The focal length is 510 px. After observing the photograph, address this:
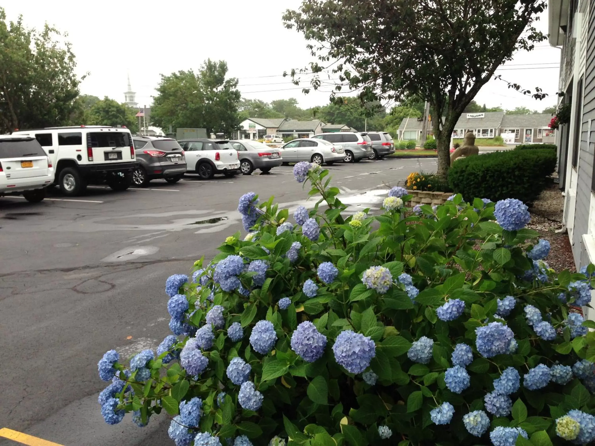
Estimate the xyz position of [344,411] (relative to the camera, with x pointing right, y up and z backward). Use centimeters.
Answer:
(22, -86, -233)

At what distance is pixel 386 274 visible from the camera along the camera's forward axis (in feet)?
6.59

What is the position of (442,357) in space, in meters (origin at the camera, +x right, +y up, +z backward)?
(0.57, -0.53, -2.02)

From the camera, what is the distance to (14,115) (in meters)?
29.9

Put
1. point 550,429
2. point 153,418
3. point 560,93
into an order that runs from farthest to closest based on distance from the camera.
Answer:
point 560,93 > point 153,418 > point 550,429

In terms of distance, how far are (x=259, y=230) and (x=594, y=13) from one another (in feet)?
15.8

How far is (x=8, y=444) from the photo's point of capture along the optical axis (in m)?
3.27

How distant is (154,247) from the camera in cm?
873

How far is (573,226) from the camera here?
6.93 m

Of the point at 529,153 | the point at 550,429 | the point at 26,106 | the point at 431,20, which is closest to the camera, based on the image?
the point at 550,429

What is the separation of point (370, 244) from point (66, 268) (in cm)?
640

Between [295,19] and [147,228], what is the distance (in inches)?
242

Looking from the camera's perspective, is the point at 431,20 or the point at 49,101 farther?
the point at 49,101

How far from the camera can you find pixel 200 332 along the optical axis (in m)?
2.32

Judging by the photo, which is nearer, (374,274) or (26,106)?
(374,274)

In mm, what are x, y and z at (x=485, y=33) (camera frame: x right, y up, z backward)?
(4138, 4173, -11273)

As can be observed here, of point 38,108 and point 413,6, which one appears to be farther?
point 38,108

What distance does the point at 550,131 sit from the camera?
29406 millimetres

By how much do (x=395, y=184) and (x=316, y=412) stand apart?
54.7ft

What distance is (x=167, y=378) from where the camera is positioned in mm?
2455

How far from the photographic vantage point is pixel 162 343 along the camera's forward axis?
269 centimetres

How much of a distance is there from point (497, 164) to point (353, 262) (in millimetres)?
7600

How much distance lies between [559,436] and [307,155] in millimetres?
26395
